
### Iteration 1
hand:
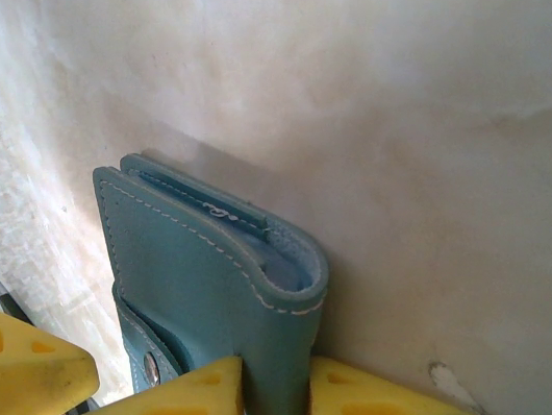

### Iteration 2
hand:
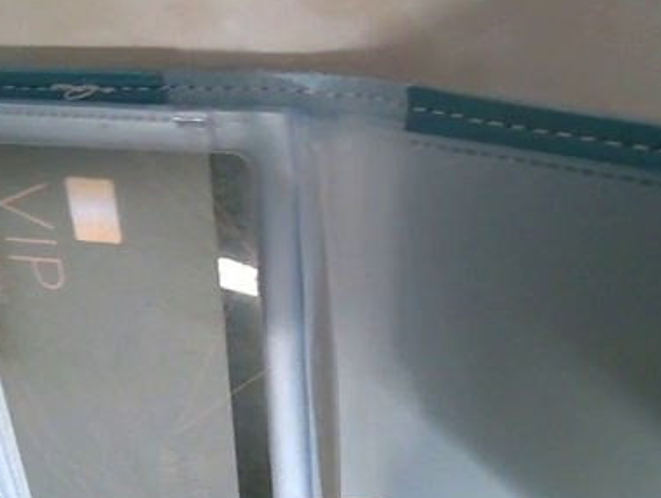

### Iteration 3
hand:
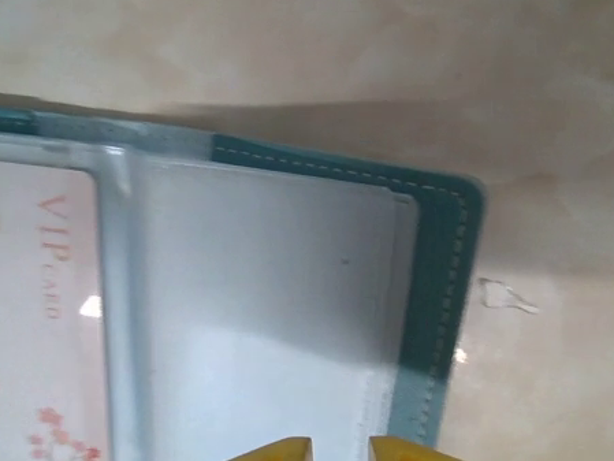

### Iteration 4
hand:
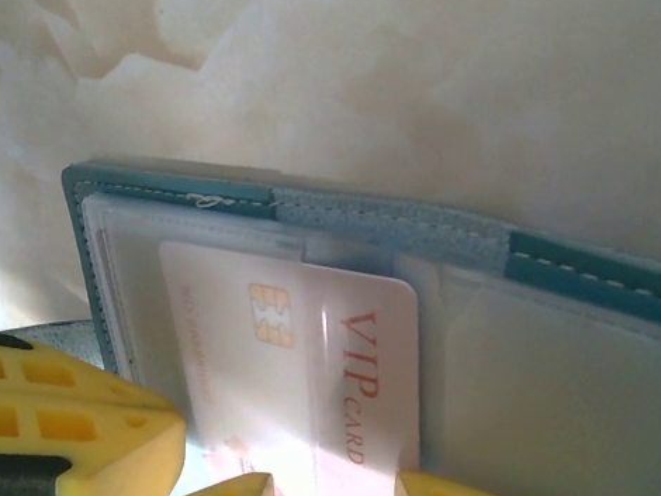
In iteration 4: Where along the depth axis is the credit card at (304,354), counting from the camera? 9.5 cm
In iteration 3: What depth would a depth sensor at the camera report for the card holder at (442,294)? 12.9 cm
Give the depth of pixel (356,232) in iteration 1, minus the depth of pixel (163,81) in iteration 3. -4.9 cm
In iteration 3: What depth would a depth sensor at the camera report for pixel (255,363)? 14.0 cm
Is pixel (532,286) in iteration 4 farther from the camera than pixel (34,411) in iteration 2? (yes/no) No
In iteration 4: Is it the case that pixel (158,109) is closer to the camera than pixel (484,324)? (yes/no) No
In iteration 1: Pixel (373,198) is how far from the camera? 6.8 cm
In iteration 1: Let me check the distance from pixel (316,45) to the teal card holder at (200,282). 5.1 cm
